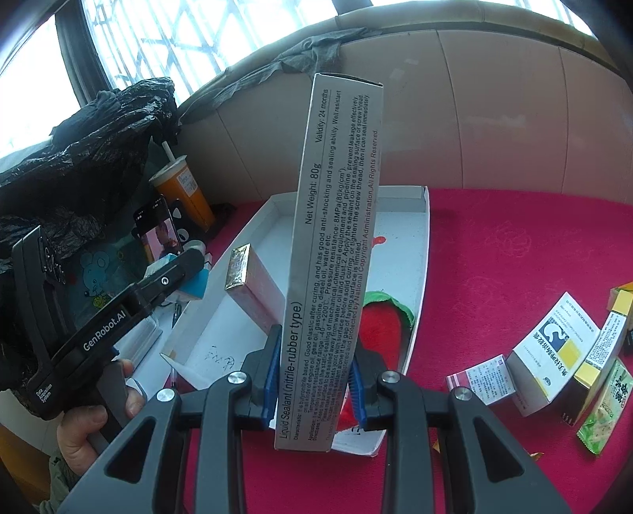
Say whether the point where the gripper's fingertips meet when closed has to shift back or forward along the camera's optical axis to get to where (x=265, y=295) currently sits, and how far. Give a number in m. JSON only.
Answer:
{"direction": "forward", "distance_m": 0.093}

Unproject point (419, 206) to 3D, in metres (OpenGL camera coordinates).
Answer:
(0.145, 0.084, -0.303)

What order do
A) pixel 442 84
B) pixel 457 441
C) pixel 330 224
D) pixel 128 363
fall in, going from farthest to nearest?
pixel 442 84, pixel 128 363, pixel 330 224, pixel 457 441

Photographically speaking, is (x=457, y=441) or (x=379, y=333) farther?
(x=379, y=333)

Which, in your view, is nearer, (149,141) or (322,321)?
(322,321)

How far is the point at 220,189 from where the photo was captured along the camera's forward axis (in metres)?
0.52

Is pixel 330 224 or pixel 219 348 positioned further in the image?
pixel 219 348

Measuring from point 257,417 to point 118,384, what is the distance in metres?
0.14

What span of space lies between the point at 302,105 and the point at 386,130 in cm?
13.6

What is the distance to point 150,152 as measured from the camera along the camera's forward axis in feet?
1.28

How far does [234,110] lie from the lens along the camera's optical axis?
0.36 m

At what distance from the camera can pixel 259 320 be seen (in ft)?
0.74

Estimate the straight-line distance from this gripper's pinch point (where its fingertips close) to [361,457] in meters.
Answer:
0.12

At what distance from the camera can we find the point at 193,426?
0.06 meters

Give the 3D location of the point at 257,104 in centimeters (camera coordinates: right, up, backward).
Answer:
(-9.4, 27.9, -33.8)

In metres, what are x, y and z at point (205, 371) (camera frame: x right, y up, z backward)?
(-0.124, -0.119, -0.246)

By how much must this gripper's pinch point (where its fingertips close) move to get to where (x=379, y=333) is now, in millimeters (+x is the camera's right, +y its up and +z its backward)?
(48, -12, -42)

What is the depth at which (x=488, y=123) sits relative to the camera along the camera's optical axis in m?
0.23

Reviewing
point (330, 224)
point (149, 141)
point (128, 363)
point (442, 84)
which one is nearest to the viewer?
point (330, 224)

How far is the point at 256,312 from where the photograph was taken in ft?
0.71

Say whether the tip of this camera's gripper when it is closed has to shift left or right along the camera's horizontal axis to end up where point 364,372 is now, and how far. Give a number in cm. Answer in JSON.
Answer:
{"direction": "right", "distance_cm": 1.8}

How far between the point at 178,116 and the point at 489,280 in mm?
609

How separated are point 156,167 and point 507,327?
2.060 feet

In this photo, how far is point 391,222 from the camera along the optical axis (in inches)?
12.33

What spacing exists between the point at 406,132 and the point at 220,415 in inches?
14.90

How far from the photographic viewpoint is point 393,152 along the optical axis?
332mm
